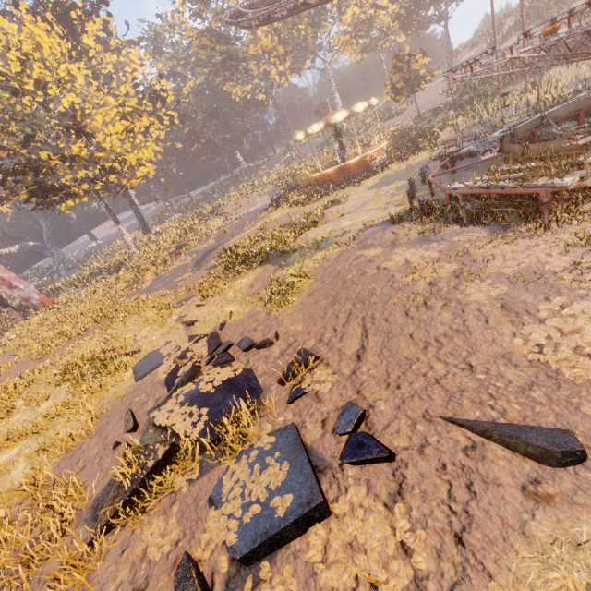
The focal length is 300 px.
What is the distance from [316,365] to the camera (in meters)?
5.98

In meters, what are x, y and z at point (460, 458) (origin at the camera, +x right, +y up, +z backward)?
(2.12, -2.10, -3.80)

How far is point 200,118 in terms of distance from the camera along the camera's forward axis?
59938 millimetres

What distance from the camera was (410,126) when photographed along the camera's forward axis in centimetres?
3272

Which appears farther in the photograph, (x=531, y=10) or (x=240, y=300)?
(x=531, y=10)

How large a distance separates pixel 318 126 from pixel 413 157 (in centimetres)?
820

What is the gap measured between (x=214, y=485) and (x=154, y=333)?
27.1 feet

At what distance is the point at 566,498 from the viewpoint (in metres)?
3.09

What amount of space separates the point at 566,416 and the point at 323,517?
131 inches

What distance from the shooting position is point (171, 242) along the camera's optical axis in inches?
1193

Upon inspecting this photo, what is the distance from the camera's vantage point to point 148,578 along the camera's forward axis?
405 cm

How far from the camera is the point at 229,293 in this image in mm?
12156

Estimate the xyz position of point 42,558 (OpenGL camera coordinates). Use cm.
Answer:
(-423, -440, -495)

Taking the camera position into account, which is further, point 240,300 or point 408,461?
point 240,300

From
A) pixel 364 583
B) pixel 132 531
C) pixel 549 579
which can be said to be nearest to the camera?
pixel 549 579

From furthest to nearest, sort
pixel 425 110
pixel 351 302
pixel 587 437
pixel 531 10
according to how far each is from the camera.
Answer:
1. pixel 531 10
2. pixel 425 110
3. pixel 351 302
4. pixel 587 437

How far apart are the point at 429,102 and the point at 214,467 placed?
164 feet

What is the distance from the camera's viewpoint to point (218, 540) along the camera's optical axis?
13.4ft

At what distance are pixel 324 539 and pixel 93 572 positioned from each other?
367cm

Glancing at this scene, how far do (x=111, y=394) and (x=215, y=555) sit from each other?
274 inches

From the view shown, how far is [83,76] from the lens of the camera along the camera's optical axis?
3503 cm

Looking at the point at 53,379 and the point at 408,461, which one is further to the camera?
the point at 53,379

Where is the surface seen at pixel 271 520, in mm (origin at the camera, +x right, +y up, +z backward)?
(-311, -2972, -3906)
